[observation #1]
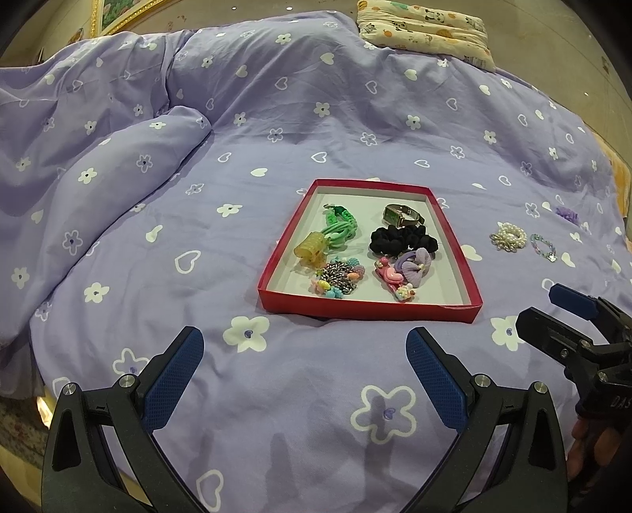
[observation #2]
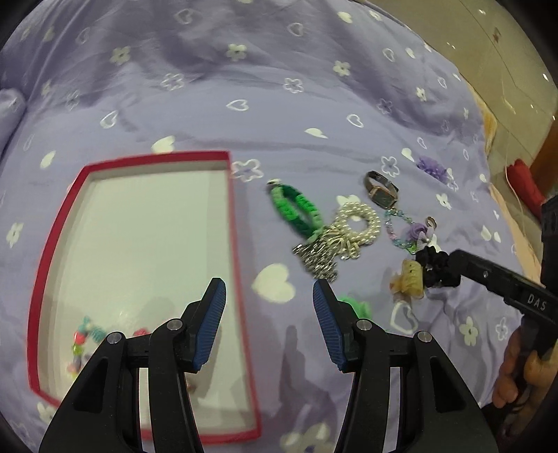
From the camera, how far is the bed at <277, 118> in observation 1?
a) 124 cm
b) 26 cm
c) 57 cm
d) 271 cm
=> c
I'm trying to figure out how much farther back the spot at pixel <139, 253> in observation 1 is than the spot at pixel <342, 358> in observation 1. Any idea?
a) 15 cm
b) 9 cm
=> a
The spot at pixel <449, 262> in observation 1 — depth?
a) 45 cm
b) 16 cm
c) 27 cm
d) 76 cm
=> c
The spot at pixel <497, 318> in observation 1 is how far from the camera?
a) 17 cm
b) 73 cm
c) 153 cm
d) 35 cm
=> a
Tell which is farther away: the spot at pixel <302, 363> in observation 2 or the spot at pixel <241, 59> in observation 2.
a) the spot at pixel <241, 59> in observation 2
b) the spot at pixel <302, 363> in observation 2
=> a
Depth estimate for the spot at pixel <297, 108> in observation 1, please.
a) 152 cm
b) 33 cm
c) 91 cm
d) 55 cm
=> d
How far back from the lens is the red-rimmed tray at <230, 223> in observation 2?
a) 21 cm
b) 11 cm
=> a
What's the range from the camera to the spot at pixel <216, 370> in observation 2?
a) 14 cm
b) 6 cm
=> a
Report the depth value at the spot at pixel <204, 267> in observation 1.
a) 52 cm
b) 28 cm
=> b
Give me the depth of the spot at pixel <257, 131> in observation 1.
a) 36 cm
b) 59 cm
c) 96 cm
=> b
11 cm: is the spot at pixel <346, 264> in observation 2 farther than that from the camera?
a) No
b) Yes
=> b
